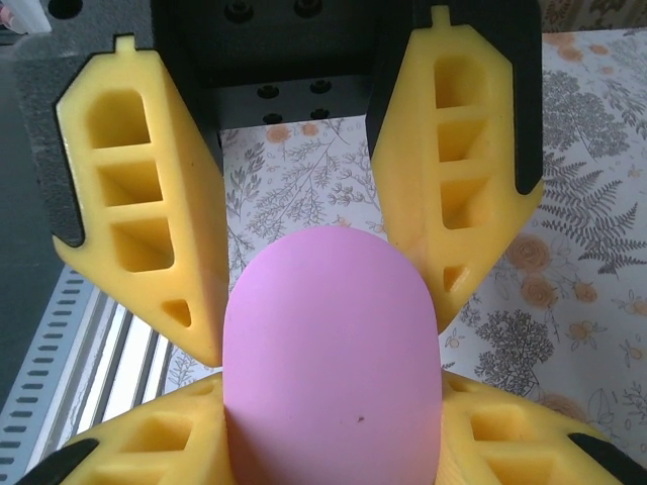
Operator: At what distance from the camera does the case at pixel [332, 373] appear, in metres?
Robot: 0.069 metres.
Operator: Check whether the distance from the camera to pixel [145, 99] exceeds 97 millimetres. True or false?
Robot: False.
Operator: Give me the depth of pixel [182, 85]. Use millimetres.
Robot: 87 millimetres.
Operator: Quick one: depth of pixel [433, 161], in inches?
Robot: 3.1 inches.
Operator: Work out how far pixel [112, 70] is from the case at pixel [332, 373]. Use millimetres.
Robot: 67 millimetres.
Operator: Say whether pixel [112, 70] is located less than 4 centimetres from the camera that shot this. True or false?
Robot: False.
